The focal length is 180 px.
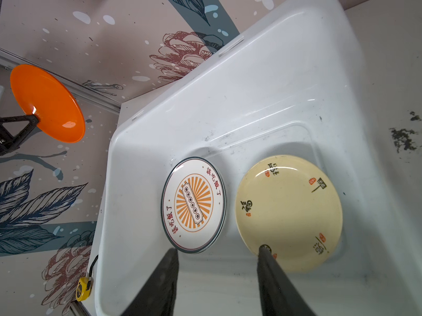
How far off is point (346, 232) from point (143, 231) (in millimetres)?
361

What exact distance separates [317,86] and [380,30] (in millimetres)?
116

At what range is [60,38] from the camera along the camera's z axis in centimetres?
47.3

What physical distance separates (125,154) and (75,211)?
493 mm

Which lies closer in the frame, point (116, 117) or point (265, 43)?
point (265, 43)

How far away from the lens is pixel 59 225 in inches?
26.12

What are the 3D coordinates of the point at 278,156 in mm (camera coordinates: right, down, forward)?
(107, -3, 276)

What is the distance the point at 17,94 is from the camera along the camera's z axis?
1.208 feet

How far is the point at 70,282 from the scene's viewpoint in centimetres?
68.5

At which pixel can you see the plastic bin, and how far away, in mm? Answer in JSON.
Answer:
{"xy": [266, 95], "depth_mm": 280}

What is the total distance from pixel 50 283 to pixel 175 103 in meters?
0.782

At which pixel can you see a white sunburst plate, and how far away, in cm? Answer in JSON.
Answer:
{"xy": [194, 204], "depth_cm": 37.6}

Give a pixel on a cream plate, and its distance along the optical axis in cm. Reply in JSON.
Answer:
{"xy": [288, 210], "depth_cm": 26.4}

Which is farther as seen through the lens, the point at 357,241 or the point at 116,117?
the point at 116,117

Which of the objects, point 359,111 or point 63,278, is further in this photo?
point 63,278

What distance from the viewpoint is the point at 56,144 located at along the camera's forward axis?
0.659m

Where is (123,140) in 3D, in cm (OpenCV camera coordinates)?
(-18.3, -3.4, 38.2)

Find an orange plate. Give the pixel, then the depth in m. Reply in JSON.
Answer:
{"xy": [47, 104], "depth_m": 0.379}

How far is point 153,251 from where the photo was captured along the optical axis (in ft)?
1.272

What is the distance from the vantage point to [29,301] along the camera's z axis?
0.606 metres

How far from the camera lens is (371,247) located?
0.208 m
